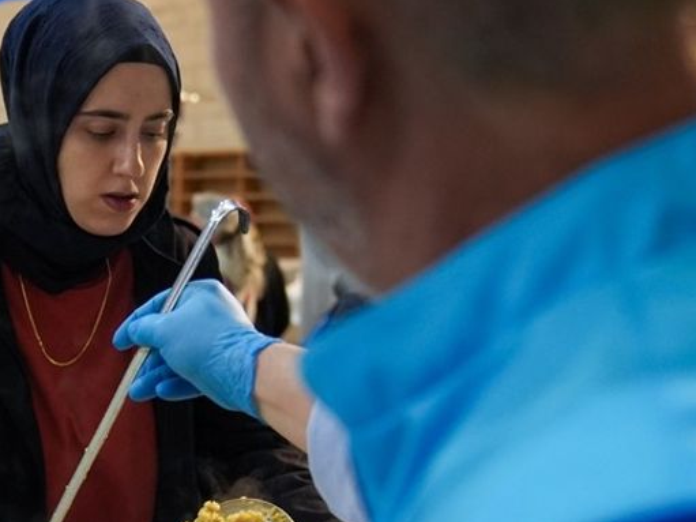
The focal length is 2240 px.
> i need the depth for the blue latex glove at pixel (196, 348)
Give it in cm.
189.3 cm
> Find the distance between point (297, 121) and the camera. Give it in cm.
107.6 cm
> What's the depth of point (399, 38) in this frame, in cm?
104.3 cm
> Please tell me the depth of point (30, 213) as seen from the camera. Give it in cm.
226.6 cm
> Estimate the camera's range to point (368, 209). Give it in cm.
108.2 cm
